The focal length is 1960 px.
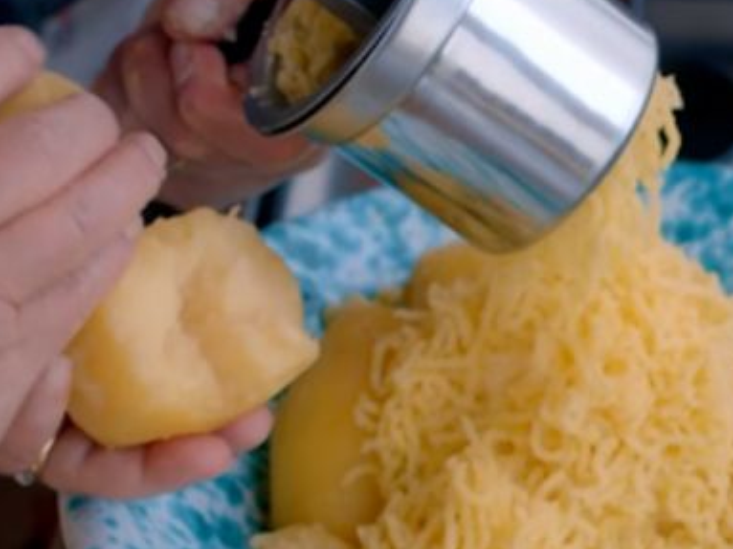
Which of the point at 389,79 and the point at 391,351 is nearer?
the point at 389,79

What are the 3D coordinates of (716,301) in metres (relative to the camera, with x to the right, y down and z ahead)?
(0.15, 0.01, 0.85)

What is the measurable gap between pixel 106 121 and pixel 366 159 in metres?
0.12

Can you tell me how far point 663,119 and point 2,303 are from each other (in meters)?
0.31

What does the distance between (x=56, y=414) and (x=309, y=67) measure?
17 centimetres

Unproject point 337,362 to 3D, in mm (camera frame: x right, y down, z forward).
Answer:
(-12, 38, 857)

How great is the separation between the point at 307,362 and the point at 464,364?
0.07 m

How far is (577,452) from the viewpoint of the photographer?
0.79 m

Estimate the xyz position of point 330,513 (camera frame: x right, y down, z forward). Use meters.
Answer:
(-0.02, 0.10, 0.83)

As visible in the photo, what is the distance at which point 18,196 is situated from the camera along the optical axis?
67cm

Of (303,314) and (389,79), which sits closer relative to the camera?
(389,79)

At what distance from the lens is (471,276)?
87cm

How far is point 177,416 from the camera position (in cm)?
77

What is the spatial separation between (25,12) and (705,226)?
488mm

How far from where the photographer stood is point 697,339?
2.71ft

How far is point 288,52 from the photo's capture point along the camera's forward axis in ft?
2.68

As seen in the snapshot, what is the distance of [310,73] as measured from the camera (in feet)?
2.64

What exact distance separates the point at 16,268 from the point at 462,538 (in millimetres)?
212

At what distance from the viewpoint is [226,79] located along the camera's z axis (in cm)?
94

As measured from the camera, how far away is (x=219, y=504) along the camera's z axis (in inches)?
33.4
